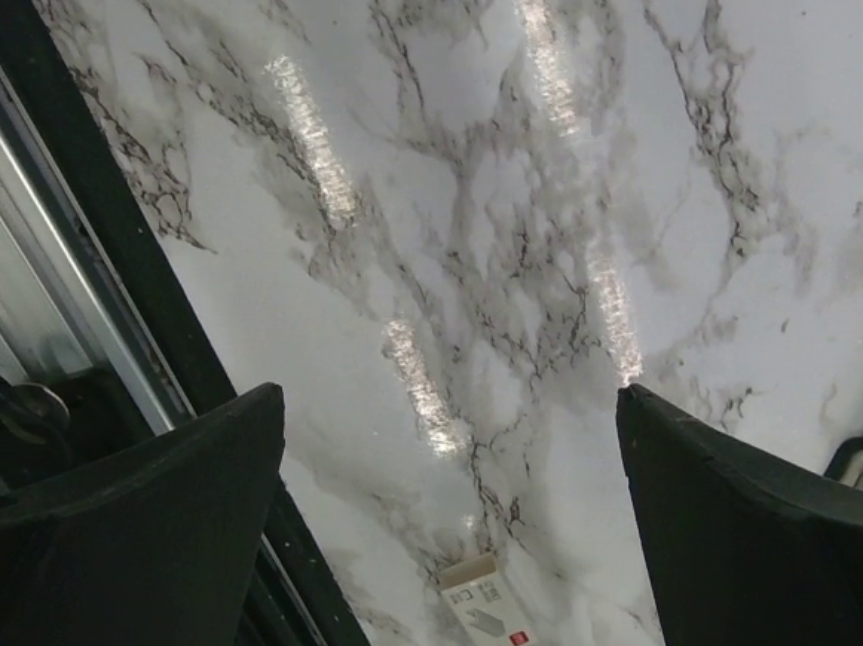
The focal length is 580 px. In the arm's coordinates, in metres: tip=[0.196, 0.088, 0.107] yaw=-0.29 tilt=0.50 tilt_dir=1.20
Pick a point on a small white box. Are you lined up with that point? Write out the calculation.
Small white box: pixel (474, 585)
Spot straight below the gripper: (451, 282)
Error right in the picture ≈ 0.008 m
Error up in the picture ≈ -0.151 m
Picture right, in the arm's axes = (cos(yaw), sin(yaw)) = (cos(-0.29), sin(-0.29)) = (0.958, -0.286)
Picture up, in the arm's axes = (-sin(yaw), cos(yaw)) = (0.286, 0.958)
Move = error right × picture right + error up × picture up = 0.008 × (0.958, -0.286) + (-0.151) × (0.286, 0.958) = (-0.036, -0.147) m
Goal = tip + move = (0.196, 0.088) + (-0.036, -0.147) = (0.160, -0.059) m
Length of the move = √((-0.036)² + (-0.147)²) = 0.151 m
Lined up (within 0.02 m)? 0.151 ≥ 0.02, so no
